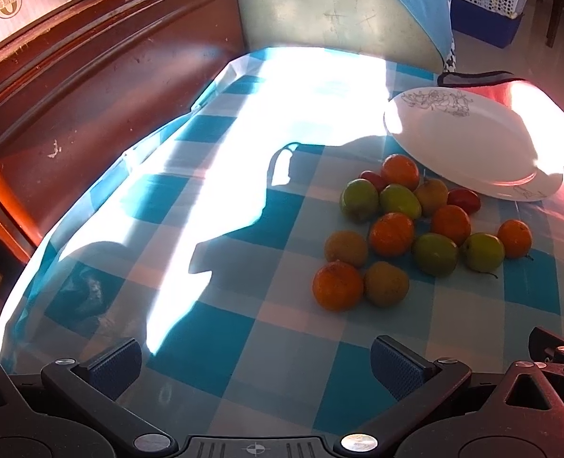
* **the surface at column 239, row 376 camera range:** 7.8 inches
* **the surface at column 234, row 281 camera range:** 9.6 inches
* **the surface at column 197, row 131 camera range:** 14.7 inches
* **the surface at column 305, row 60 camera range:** 18.8 inches
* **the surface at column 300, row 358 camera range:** 8.0 inches
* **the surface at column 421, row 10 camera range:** 15.3 inches
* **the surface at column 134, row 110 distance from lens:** 12.9 inches
